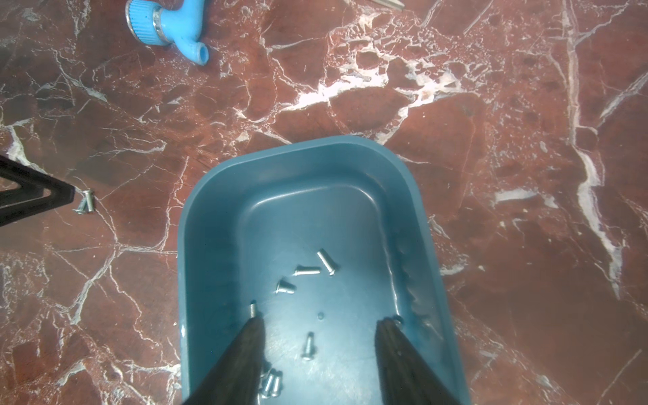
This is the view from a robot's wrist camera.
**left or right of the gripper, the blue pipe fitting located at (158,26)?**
Left

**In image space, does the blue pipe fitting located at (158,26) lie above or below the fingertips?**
Above

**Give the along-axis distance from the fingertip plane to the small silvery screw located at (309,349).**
58 millimeters

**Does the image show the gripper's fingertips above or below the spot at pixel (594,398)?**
Above

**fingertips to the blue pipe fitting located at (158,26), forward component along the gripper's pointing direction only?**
227 millimeters

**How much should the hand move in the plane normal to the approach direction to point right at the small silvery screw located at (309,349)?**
Left by 9 millimeters / down by 106 millimeters

